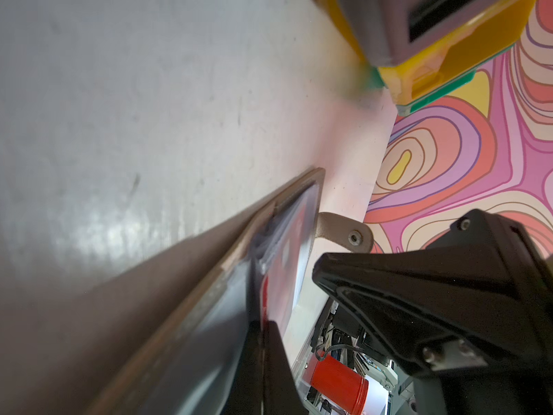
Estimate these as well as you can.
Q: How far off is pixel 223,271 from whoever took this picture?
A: 3 inches
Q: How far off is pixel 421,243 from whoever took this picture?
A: 27 inches
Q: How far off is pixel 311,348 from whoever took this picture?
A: 18 inches
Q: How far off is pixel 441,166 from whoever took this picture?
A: 25 inches
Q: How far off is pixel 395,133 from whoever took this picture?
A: 26 inches
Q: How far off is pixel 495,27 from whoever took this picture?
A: 6 inches
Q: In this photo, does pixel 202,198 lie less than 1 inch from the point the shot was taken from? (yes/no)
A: no
